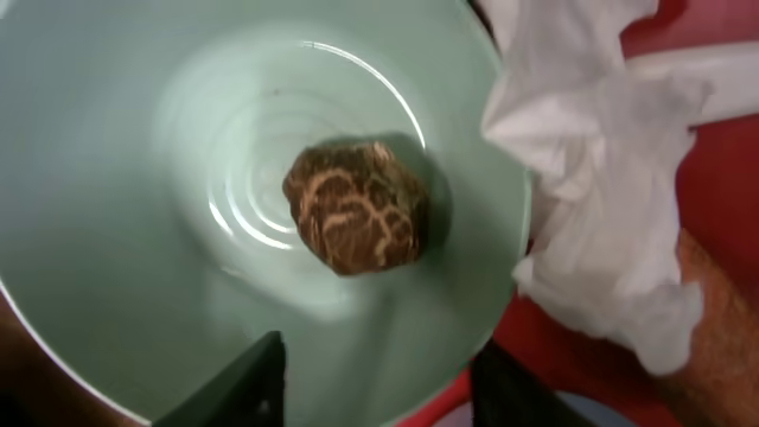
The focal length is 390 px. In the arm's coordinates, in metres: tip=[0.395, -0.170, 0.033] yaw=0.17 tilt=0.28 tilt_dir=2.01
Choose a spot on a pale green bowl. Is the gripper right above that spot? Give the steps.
Pale green bowl: pixel (170, 95)
Where the gripper would land: (379, 330)
Offset right in the picture ~ -0.062 m
Offset up in the picture ~ 0.063 m
Picture right, in the arm's axes = (cos(yaw), sin(yaw)) = (cos(0.17), sin(0.17)) = (0.986, 0.169)
Picture up, in the arm's axes = (-sin(yaw), cos(yaw)) = (-0.169, 0.986)
Move = offset right * picture right + offset up * picture up = -0.062 * (0.986, 0.169) + 0.063 * (-0.169, 0.986) = (-0.072, 0.052) m
Goal = tip + move = (0.395, -0.170) + (-0.072, 0.052) = (0.323, -0.118) m
Length of the move = sqrt((-0.072)**2 + 0.052**2) = 0.089 m
Lined up (within 0.02 m)? 0.089 >= 0.02, so no
